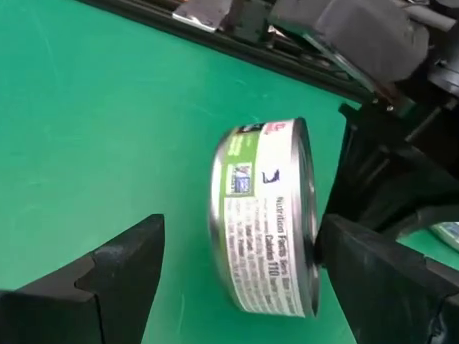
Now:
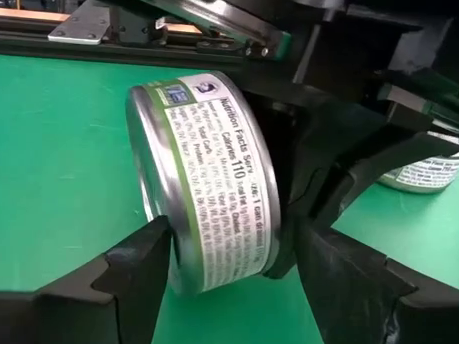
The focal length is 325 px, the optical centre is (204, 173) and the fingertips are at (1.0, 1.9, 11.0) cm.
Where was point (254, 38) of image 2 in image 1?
[383, 94]
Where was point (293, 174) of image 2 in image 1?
[370, 203]
